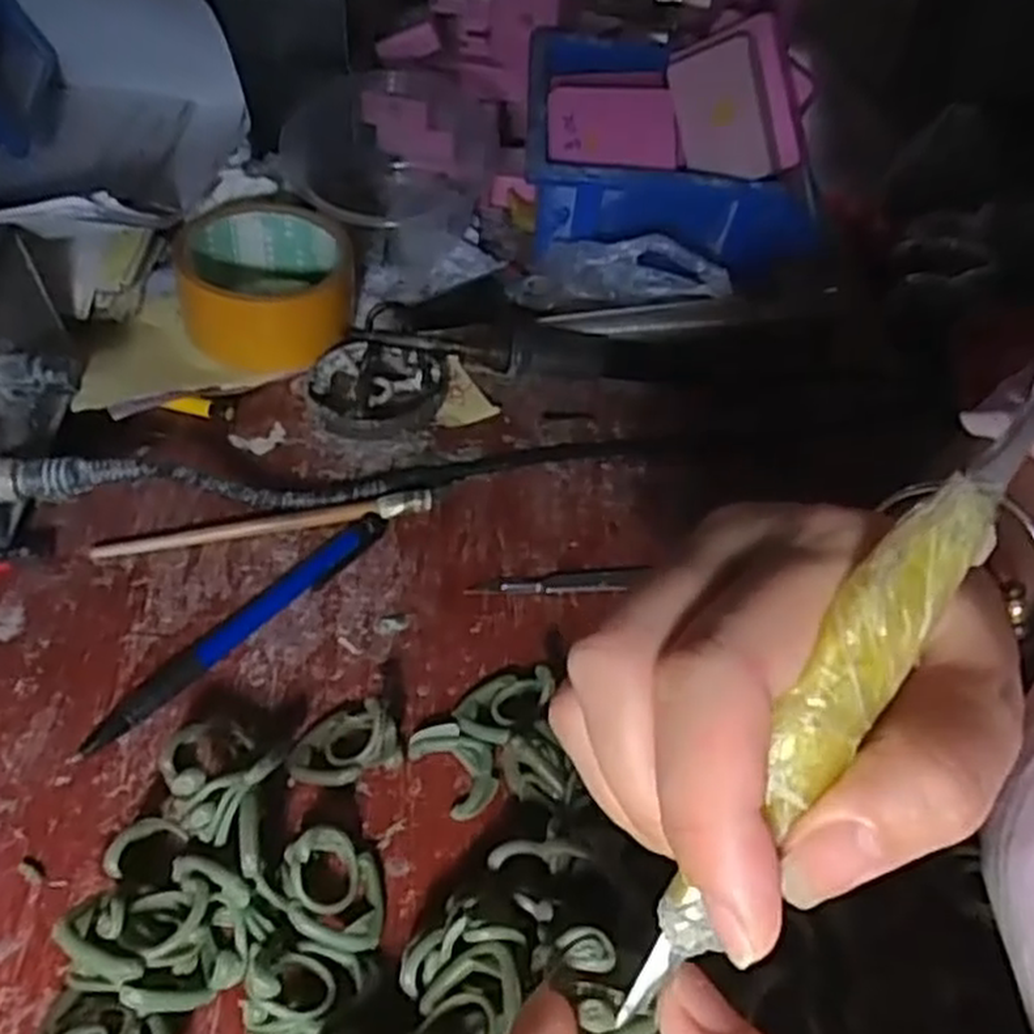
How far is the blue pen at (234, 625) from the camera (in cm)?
34.3
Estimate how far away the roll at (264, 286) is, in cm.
45.8
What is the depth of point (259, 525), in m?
0.376
